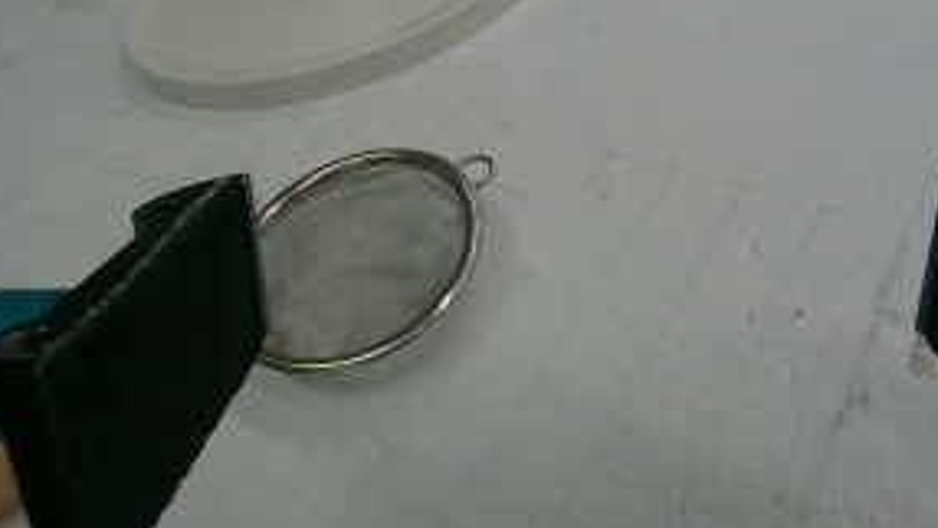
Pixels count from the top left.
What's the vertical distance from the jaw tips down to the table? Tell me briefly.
I'd estimate 6 cm.
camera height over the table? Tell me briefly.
It's 14 cm up.
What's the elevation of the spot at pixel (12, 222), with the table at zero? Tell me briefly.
Its height is 0 cm.
